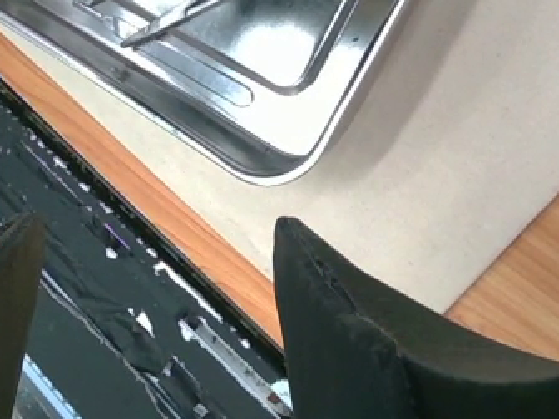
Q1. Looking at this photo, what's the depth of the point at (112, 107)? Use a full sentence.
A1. The distance from the camera to the point at (112, 107) is 355 mm.

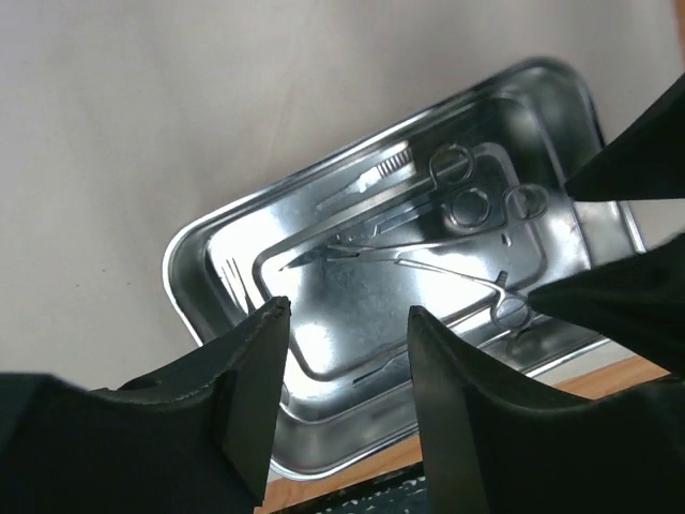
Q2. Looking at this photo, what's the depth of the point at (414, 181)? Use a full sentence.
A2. The distance from the camera to the point at (414, 181) is 255 mm.

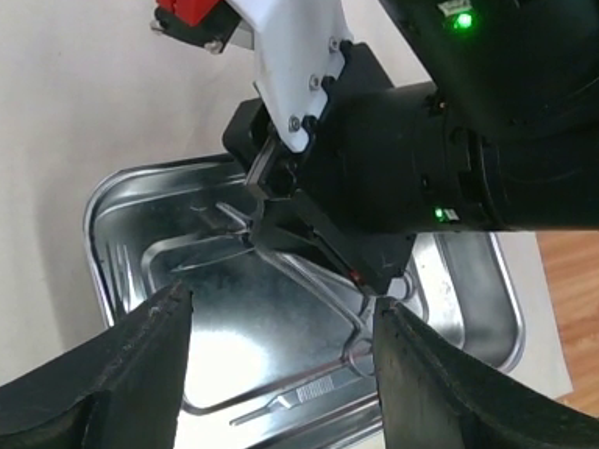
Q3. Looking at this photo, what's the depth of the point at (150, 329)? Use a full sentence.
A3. The distance from the camera to the point at (150, 329) is 112 mm.

